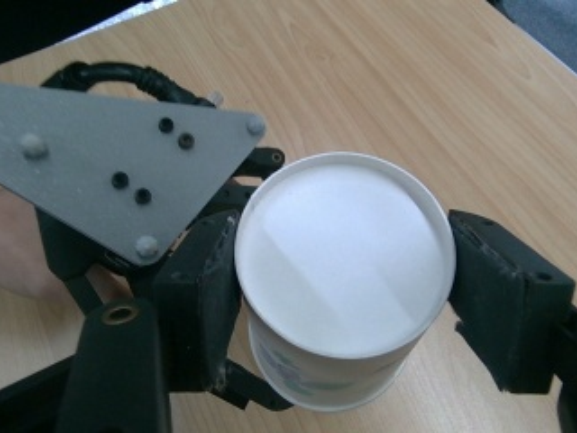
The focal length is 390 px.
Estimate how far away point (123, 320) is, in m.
0.066
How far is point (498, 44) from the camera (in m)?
0.396
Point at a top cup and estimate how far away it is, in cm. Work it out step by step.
Position in the image: (343, 271)
Opposite edges: (245, 297), (454, 259)
Apparent size = sqrt((454 - 245)^2 + (297 - 259)^2) = 212 px
True size ≈ 4.8 cm
Depth = focal length * true size / apparent size = 390 * 4.8 / 212 = 8.8 cm
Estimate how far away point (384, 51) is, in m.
0.398
